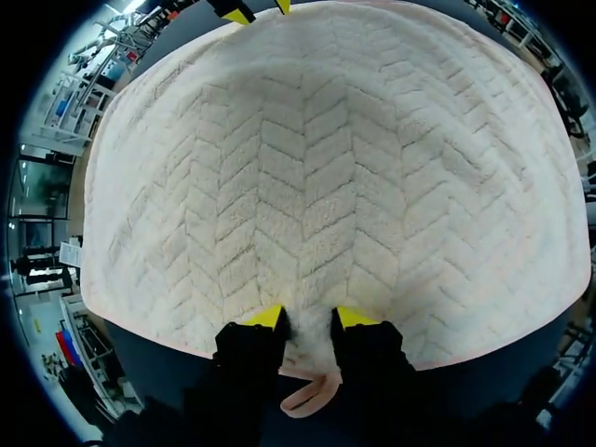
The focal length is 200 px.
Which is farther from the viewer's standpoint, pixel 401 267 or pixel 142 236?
pixel 142 236

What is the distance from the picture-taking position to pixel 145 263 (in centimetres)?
11.8

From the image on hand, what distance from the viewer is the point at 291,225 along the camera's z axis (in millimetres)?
100

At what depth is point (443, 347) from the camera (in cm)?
8.6

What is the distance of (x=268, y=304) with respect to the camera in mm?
104

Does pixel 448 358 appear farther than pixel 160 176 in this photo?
No

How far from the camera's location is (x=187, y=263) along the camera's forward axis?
4.39 inches

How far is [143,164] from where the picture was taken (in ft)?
0.39

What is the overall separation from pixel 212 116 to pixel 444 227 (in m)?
0.16

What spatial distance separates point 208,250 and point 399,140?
0.13m

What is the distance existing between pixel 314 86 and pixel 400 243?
103 millimetres

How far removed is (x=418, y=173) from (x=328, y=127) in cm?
5.4

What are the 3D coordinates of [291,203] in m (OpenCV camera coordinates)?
(-0.007, -0.014, 0.100)

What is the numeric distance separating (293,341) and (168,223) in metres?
0.11

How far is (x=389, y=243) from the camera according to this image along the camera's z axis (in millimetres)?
92

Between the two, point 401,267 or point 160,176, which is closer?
point 401,267

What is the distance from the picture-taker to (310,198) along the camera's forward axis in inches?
3.85

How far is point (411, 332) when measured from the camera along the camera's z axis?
9.1cm

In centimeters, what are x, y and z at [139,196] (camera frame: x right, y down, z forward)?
(-13.8, -2.9, 11.8)

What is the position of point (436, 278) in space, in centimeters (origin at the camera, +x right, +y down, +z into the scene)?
(7.1, 2.6, 8.8)

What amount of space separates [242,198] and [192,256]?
5.1cm
